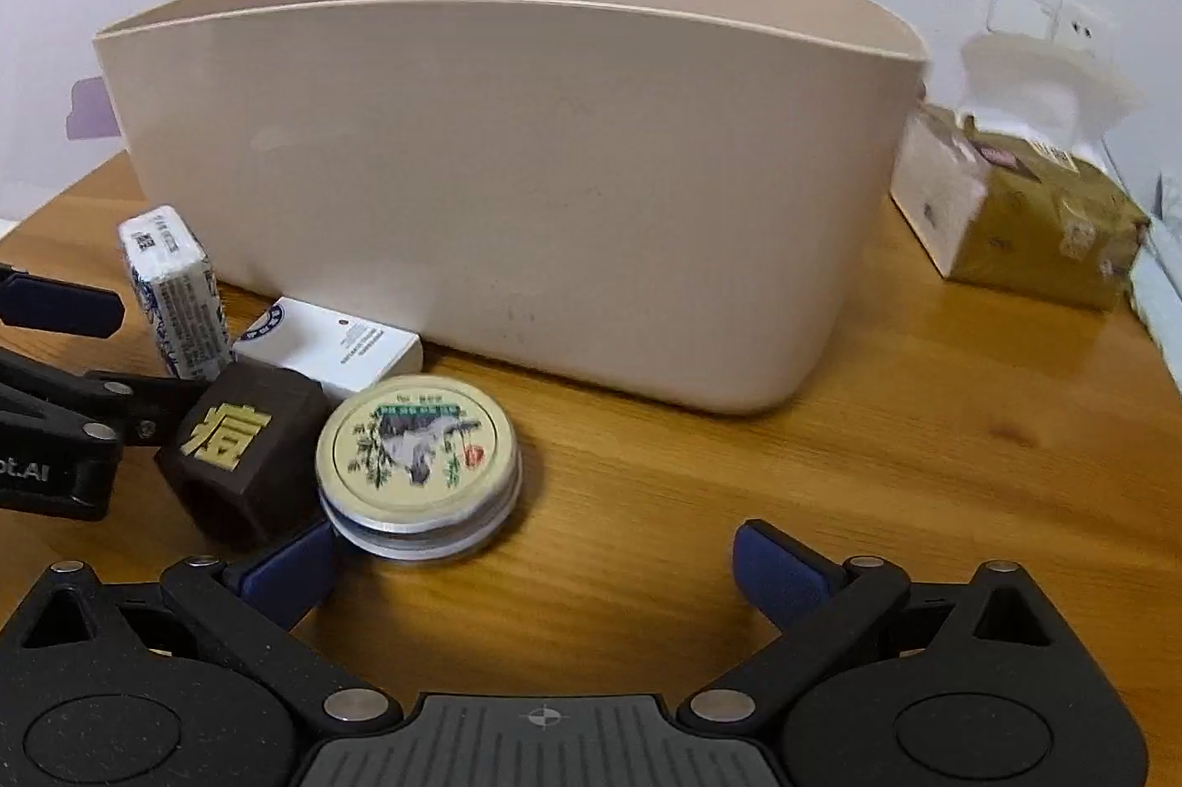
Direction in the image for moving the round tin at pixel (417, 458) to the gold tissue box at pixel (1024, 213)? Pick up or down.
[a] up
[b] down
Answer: [a] up
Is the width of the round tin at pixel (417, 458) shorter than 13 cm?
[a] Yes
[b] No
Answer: [a] Yes
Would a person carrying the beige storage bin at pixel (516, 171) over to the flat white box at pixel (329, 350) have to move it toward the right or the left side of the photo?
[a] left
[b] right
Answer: [a] left
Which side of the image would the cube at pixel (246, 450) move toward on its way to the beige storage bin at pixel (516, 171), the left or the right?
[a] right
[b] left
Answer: [a] right
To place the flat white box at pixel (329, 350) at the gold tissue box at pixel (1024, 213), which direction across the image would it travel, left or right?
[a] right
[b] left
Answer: [a] right
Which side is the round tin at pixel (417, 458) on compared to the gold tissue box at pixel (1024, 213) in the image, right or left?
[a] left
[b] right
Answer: [a] left
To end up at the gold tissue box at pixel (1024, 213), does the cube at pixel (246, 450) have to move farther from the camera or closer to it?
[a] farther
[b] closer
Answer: [a] farther
